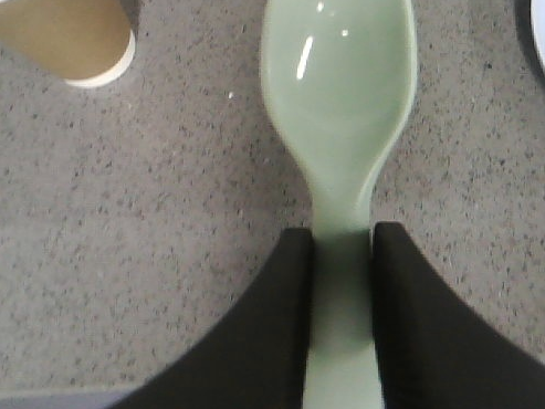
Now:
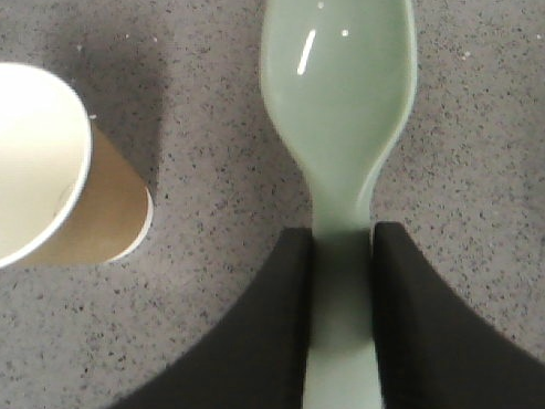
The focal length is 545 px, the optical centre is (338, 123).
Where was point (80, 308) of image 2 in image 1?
[70, 124]
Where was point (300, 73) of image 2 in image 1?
moved
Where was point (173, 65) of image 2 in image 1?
out of view
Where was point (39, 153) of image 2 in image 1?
out of view
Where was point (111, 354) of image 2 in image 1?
[98, 161]
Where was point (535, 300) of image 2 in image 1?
[478, 114]
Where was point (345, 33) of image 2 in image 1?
moved
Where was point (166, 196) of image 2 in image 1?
[147, 34]
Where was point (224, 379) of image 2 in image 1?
on the gripper
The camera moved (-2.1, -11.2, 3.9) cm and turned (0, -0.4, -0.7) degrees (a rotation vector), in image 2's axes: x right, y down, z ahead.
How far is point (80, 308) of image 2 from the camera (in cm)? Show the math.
In image 1: (70, 124)
Lens distortion: small
Without the rotation = (70, 124) rotated by (0, 0.4, 0.7) degrees = (75, 121)
Parallax in y = 121 - 308 = -187 px
Pixels from centre = 121 - 123 = -2 px
Depth = (focal length * move down - pixels from centre * move ahead) / parallax = (545 * (-11.2) - (-2) * 3.9) / (-187) = (-6104 - (-7.8)) / (-187) = -6096.2 / (-187) = 32.6 cm
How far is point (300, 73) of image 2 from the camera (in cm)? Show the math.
In image 1: it moved, so can't triangulate
Depth: about 13.2 cm
